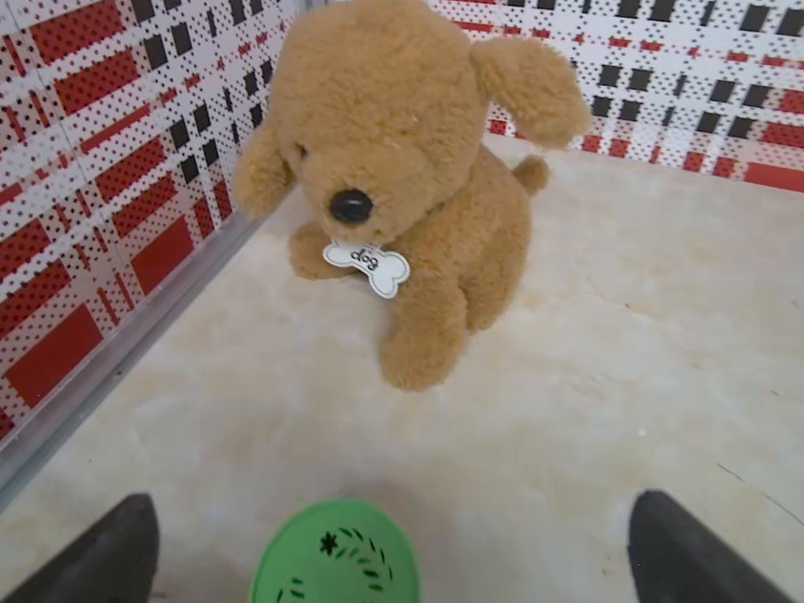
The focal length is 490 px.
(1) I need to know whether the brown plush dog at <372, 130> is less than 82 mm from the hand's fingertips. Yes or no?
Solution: No.
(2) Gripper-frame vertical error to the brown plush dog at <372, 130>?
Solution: Up 33 mm.
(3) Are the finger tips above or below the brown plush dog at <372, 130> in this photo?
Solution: Below.
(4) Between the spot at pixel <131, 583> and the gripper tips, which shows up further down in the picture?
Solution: The spot at pixel <131, 583>.
